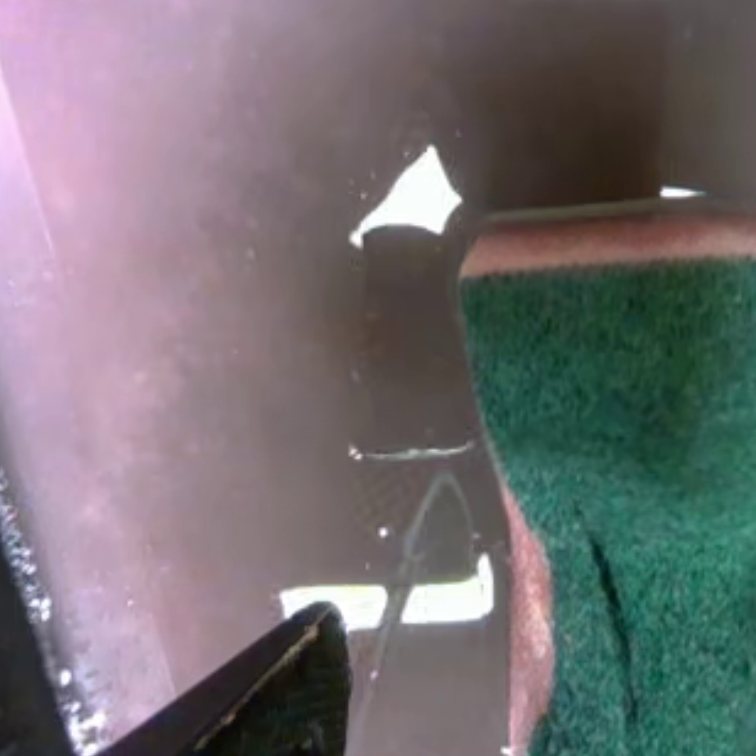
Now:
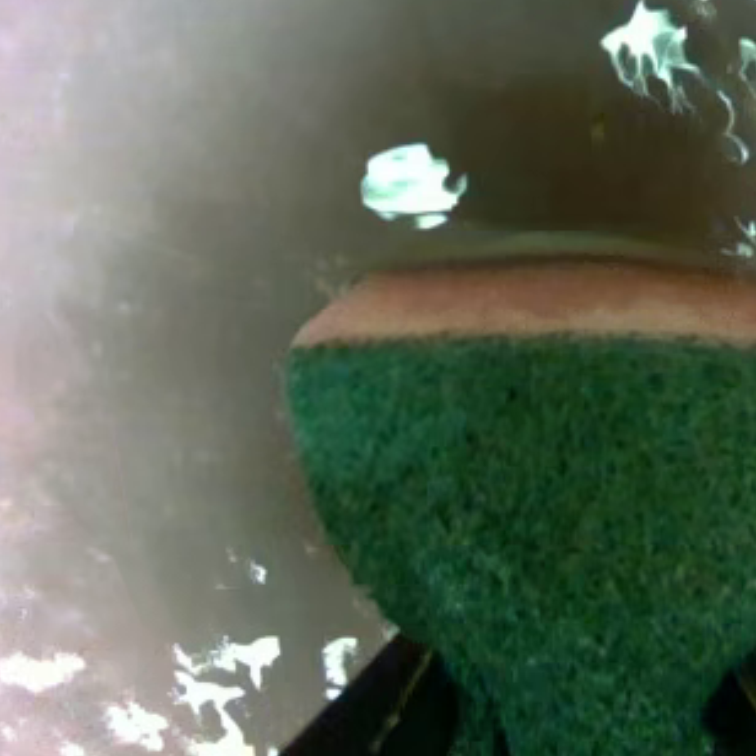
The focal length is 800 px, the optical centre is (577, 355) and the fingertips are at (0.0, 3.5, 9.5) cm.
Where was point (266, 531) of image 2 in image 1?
[346, 415]
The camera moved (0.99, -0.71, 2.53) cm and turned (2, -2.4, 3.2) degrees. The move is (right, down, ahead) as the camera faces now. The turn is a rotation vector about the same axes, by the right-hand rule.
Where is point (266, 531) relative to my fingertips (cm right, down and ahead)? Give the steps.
In image 1: (346, 415)
Lens distortion: small
With the camera's turn undone = (346, 415) rotated by (-2, 2.4, -3.2) degrees = (386, 454)
Shift in x = 386 - 266 = 120 px
Pixels from centre = 386 - 577 = -191 px
Depth = (focal length × move right - pixels from centre × move ahead) / shift = (800 × 0.99 - (-191) × 2.53) / 120 = (792 - (-483.23)) / 120 = 1275.23 / 120 = 10.6 cm
Right of the camera = (x - centre x) × depth / focal length = (266 - 577) × 10.6 / 800 = -4.1 cm
Down from the camera = (y - centre y) × depth / focal length = (531 - 355) × 10.6 / 800 = 2.3 cm
From the fingertips = (right, down, depth) - fingertips = (-4.1, 2.3, 10.6) - (0.0, 3.5, 9.5) = (-4.1, -1.2, 1.1) cm
Would closing now pinch that exact spot? no
